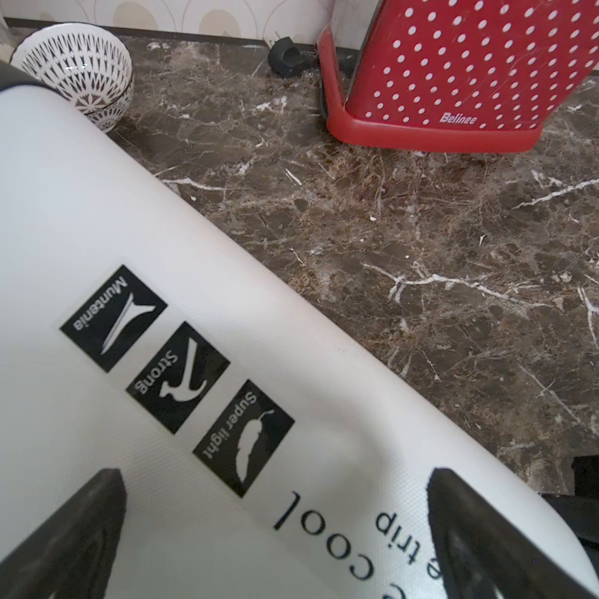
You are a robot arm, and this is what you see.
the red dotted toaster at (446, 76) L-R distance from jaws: Right 172 millimeters.
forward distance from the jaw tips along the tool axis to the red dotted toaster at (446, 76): 330 millimeters.
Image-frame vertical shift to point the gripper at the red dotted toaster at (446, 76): Up.
